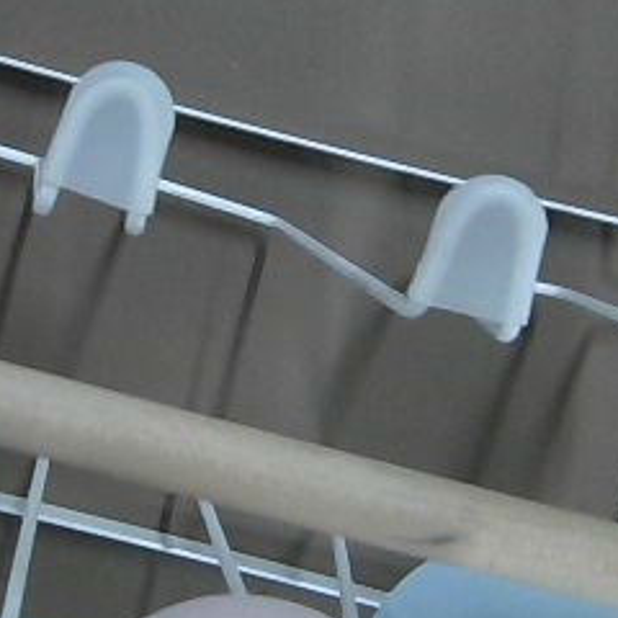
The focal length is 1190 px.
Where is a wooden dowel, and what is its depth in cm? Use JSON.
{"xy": [11, 405], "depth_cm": 19.3}
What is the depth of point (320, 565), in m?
0.366
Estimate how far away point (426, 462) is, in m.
0.364
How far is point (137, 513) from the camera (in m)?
0.367
